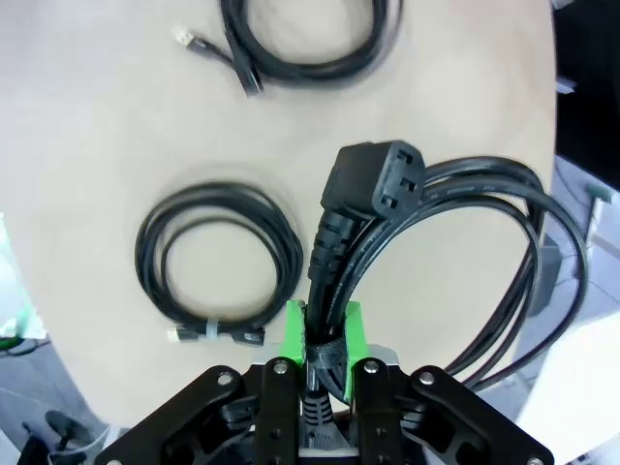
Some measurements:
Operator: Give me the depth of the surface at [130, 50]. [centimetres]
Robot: About 23.5 centimetres from the camera.
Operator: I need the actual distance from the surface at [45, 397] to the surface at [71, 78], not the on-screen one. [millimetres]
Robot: I get 2179 millimetres.
